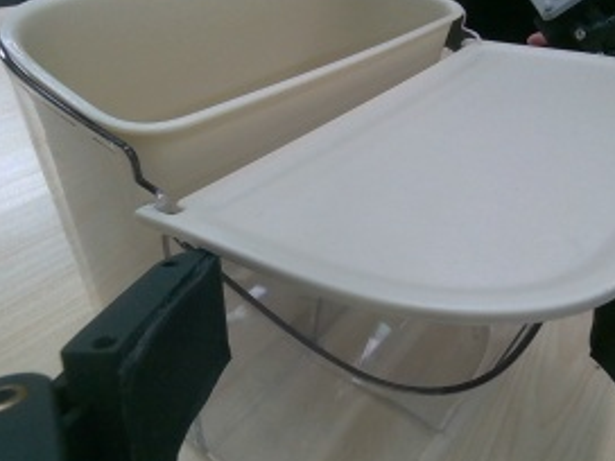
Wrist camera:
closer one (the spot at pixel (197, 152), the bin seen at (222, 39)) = spot at pixel (197, 152)
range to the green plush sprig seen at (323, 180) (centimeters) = can't see any green plush sprig
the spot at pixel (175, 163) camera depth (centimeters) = 11.1
